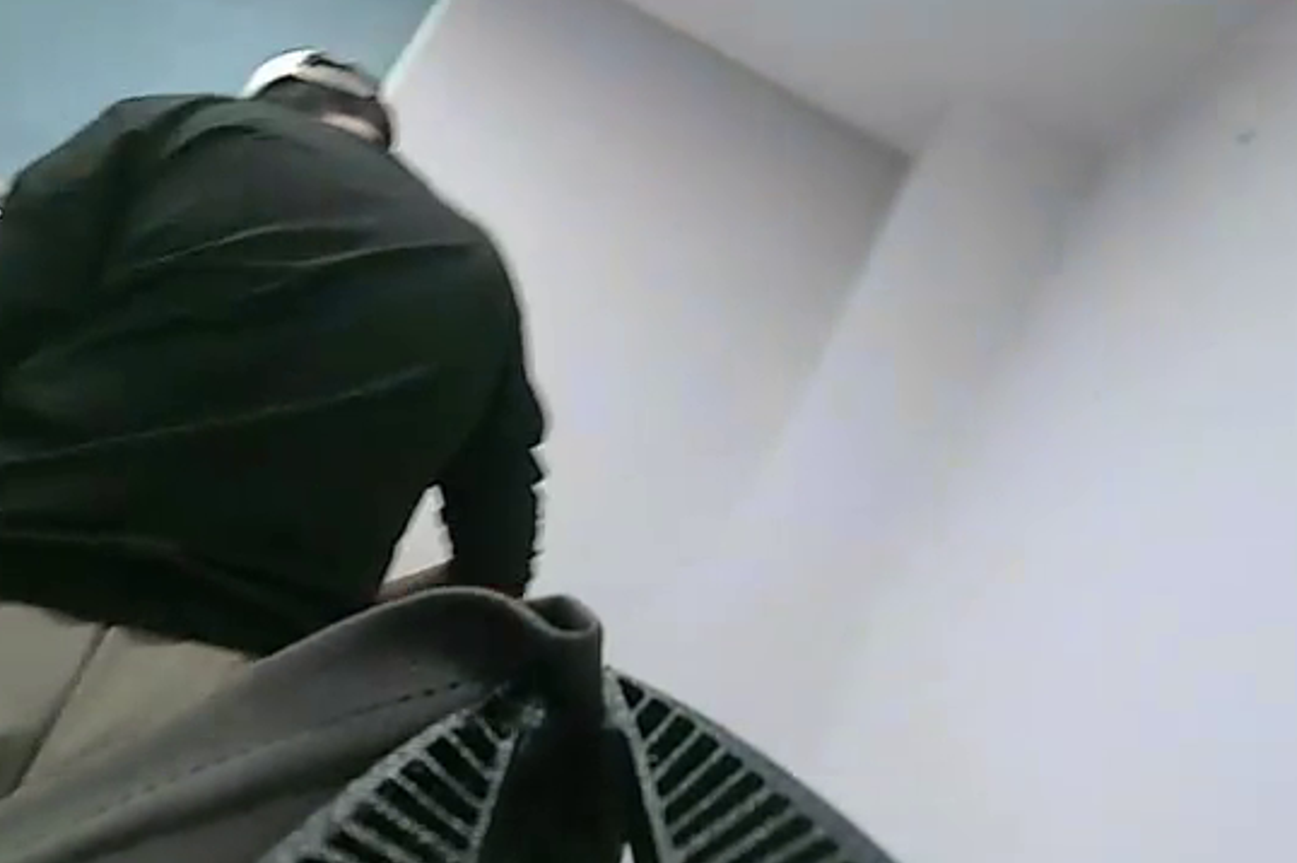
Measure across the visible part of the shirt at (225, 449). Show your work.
Actual size ≈ 39.2 cm
Edge pixels: (225, 100), (225, 644)
Size in pixels = 644 - 100 = 544 px
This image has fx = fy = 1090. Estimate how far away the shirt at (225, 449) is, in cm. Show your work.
Depth = focal length × actual size / size in pixels = 1090 × 39.2 / 544 = 78.5 cm
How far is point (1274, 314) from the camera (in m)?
1.183
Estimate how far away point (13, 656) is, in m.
0.695
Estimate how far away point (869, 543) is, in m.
1.701
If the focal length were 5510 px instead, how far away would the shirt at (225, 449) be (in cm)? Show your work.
Depth = focal length × actual size / size in pixels = 5510 × 39.2 / 544 = 397.0 cm
